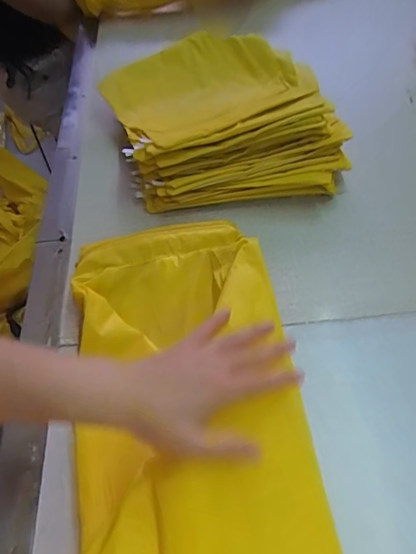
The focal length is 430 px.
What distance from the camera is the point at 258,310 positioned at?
416 millimetres

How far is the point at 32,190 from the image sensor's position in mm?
1107

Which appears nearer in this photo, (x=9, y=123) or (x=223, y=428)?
(x=223, y=428)

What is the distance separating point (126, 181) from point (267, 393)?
1.348ft

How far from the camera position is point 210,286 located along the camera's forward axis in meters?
0.53

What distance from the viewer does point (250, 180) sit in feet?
2.01

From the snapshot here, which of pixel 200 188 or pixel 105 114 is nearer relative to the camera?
pixel 200 188

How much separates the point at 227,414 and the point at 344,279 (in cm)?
29.1

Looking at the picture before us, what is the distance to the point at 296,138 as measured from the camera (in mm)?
611

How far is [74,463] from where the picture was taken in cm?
42.0

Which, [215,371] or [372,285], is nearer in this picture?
[215,371]

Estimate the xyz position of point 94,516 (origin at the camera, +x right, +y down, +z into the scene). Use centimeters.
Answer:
(-10.0, 21.0, 38.0)

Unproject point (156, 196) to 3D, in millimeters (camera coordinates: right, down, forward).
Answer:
(-72, -113, 605)

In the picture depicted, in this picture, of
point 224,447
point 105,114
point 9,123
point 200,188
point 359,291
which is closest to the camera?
point 224,447

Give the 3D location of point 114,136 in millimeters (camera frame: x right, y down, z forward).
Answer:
(-162, -242, 745)

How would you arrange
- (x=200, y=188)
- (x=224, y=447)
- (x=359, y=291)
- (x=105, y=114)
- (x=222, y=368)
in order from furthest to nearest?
(x=105, y=114), (x=200, y=188), (x=359, y=291), (x=222, y=368), (x=224, y=447)

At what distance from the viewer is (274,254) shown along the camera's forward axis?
56.7 centimetres

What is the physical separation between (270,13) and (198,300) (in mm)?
899

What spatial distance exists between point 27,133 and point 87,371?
1.77 metres

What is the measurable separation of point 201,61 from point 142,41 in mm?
425

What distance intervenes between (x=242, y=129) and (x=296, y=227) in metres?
0.16

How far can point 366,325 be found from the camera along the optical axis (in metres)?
0.51

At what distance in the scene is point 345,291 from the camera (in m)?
0.54
